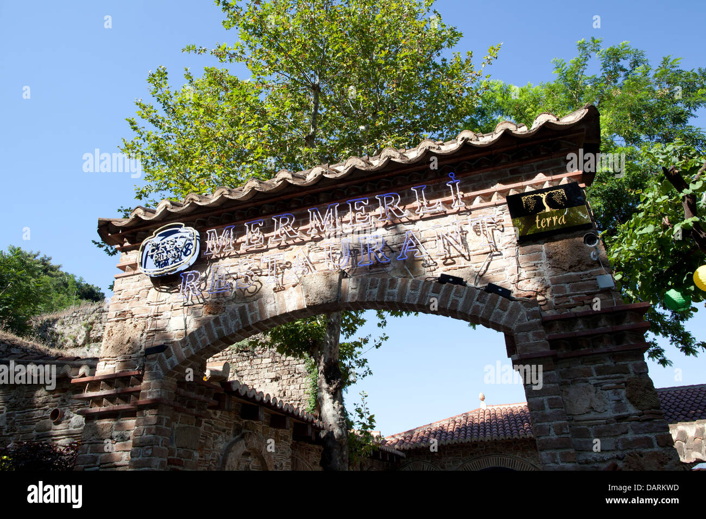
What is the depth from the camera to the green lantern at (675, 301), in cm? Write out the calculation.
Edges: (663, 300), (691, 300)
True size parallel to the image plane ≈ 29.9 cm
Size in pixels = 691 - 663 = 28 px
Focal length ≈ 460 px
Depth = focal length · true size / size in pixels = 460 · 29.9 / 28 = 491.2 cm
